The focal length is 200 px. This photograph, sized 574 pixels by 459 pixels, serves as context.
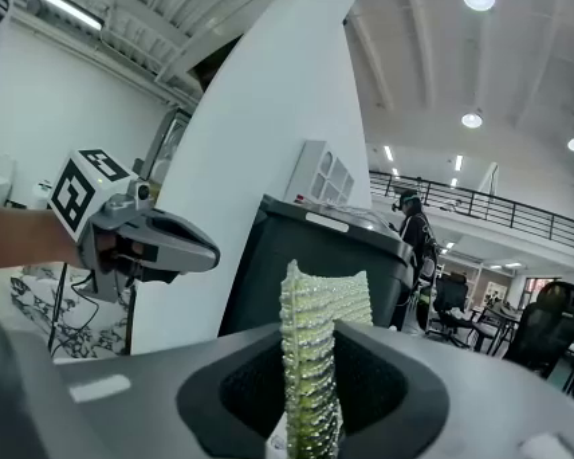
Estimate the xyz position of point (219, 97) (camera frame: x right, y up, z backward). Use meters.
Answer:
(-0.207, 0.380, -0.518)

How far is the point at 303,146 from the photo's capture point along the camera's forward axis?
1.97 meters

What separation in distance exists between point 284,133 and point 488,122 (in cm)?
578.9

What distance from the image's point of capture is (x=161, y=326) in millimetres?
524

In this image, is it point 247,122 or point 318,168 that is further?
point 318,168

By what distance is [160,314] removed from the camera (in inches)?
20.45

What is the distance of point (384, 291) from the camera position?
0.52 meters

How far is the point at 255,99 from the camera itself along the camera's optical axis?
55.3 cm

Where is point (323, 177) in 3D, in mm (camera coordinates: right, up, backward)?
(375, 535, -2015)

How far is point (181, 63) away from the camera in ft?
6.17

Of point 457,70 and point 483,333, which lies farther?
point 457,70

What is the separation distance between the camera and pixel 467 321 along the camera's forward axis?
2150 mm

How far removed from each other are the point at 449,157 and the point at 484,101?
1.75 m

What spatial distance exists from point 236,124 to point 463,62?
521.3cm

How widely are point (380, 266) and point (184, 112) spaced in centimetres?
224.2

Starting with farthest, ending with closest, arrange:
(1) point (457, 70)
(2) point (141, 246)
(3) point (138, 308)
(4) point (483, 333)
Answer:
(1) point (457, 70) > (4) point (483, 333) > (3) point (138, 308) > (2) point (141, 246)

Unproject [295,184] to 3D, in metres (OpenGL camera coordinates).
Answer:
(0.081, 0.443, -1.958)

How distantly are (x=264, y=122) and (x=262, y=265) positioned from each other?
0.46 metres

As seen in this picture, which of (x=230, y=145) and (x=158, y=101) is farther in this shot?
(x=158, y=101)

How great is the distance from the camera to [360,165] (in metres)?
2.84

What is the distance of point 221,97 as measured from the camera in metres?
0.52

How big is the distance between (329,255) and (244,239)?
276 millimetres

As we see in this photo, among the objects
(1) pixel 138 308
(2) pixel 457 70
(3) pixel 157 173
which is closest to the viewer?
(1) pixel 138 308
